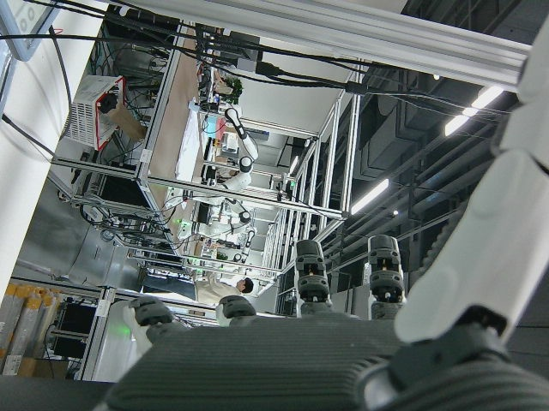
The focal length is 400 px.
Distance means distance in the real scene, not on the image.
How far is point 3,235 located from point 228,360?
38.41 inches

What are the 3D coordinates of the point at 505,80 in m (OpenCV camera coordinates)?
(0.313, -0.174, 0.539)

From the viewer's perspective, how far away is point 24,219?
3.312ft

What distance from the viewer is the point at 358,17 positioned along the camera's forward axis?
508 mm

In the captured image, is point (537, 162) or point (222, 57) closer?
point (537, 162)

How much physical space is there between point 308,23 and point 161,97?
6.274ft

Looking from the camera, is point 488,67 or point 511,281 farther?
point 488,67

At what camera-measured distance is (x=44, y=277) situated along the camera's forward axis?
267.4 centimetres

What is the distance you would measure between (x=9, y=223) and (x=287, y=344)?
99.2 centimetres

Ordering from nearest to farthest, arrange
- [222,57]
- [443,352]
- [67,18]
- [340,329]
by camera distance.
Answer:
[443,352] < [340,329] < [222,57] < [67,18]

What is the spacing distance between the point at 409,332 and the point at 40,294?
94.42 inches

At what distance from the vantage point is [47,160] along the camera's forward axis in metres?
1.081

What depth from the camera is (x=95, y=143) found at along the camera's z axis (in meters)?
2.421

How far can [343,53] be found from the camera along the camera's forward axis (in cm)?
51.8

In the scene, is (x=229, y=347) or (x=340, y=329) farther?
(x=340, y=329)

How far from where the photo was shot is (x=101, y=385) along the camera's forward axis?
620 mm

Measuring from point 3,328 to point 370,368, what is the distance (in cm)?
224.7

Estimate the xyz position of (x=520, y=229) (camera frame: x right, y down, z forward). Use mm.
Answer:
(97, 9, 158)

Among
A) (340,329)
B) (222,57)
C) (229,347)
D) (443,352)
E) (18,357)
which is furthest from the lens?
(18,357)

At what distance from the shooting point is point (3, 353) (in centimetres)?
189.7

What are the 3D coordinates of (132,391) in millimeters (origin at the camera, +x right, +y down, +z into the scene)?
(-60, 77, 166)

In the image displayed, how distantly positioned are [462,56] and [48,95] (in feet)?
3.215

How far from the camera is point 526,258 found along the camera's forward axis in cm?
15.8
